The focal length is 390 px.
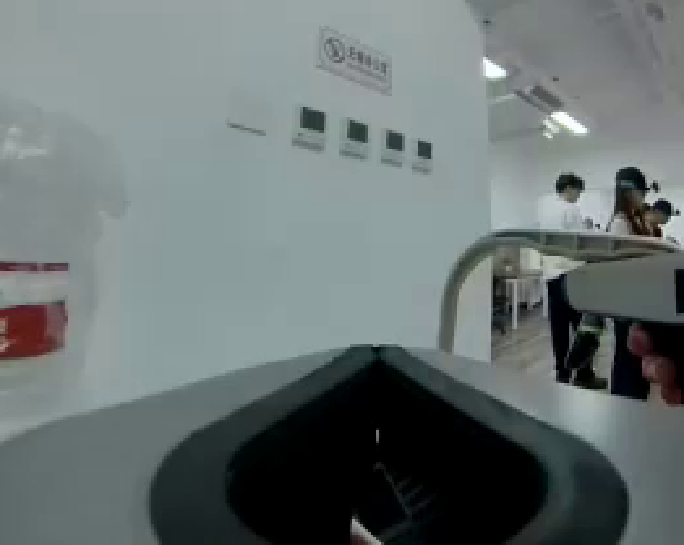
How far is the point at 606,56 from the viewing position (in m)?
3.588

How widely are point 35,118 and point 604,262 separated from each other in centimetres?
49.2

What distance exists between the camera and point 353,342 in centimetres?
96.4

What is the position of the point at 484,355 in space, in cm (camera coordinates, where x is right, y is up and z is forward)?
(48.1, -30.2, 135.1)

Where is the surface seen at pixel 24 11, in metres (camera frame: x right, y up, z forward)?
(-0.532, 0.378, 0.452)

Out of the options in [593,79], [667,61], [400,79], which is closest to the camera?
[400,79]

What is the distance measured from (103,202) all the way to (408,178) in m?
0.799

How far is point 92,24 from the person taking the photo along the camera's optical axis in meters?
0.525

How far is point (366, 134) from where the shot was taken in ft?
3.087

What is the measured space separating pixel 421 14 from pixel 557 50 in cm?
381.9

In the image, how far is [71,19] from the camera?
501 mm

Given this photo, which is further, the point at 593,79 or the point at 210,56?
the point at 593,79

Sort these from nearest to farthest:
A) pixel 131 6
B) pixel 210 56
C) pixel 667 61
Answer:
1. pixel 131 6
2. pixel 210 56
3. pixel 667 61

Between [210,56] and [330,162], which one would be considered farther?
[330,162]

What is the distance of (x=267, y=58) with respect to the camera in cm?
74.5

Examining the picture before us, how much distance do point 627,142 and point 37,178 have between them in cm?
683.3

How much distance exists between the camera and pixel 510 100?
4487 millimetres

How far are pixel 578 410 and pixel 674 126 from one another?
6810 millimetres

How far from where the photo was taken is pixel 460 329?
124.7cm

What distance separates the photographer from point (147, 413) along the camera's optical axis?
0.081 m

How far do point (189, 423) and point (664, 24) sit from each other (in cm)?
502.3

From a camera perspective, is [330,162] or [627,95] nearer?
[330,162]

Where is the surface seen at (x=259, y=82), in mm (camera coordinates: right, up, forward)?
(-177, 385, 741)
